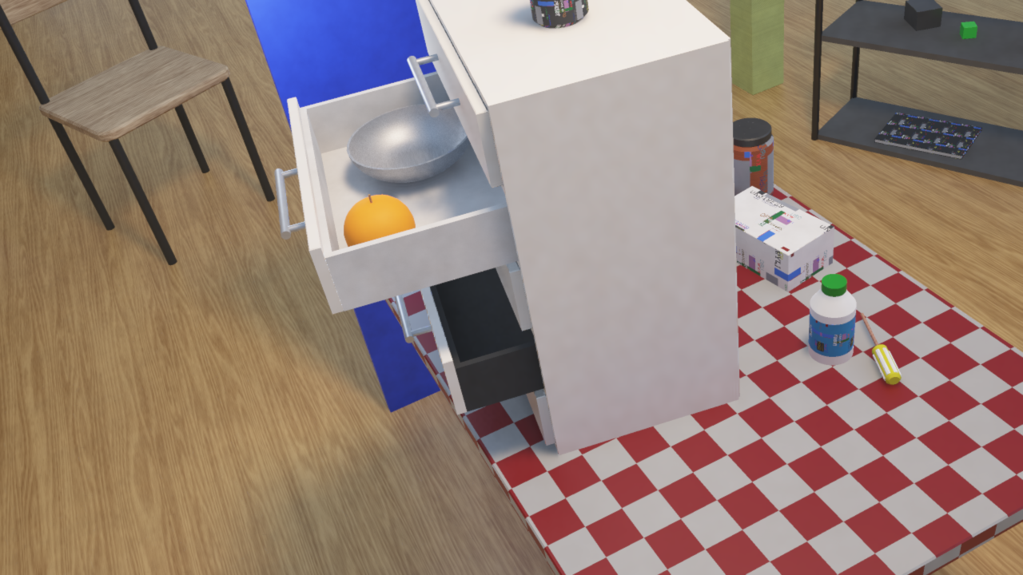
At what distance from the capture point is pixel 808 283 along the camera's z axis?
137.1 centimetres

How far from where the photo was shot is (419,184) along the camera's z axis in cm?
117.7

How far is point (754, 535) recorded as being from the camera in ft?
3.47

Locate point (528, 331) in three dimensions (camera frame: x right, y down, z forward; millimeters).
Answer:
(22, 56, 1225)

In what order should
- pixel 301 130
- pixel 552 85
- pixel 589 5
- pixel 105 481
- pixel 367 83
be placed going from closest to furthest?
1. pixel 552 85
2. pixel 589 5
3. pixel 301 130
4. pixel 367 83
5. pixel 105 481

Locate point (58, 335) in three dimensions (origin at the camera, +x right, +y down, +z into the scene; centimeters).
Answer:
(-127.3, 13.6, 268.5)

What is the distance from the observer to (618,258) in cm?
103.8

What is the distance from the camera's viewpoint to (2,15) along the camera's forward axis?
2.66 meters

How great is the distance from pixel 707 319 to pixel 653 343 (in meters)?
0.07

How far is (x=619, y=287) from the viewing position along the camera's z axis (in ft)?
3.48

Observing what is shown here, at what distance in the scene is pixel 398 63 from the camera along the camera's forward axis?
5.847 ft

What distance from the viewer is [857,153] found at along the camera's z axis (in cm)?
273.1

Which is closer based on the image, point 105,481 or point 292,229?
point 292,229

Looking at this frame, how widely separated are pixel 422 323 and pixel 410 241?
0.48 metres

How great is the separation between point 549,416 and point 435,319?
0.18 m

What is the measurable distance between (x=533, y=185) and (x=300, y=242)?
200.8 centimetres
